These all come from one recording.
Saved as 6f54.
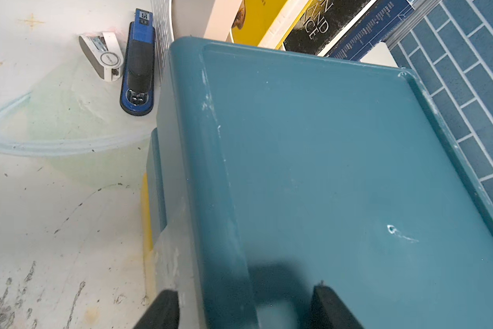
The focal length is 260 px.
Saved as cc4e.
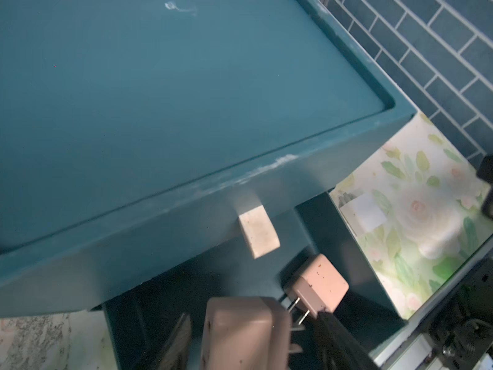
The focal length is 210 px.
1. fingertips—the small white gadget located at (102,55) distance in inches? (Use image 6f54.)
13.6 inches
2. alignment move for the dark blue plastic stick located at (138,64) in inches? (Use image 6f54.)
5.3 inches left / 0.6 inches up
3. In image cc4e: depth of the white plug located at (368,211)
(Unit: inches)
12.6 inches
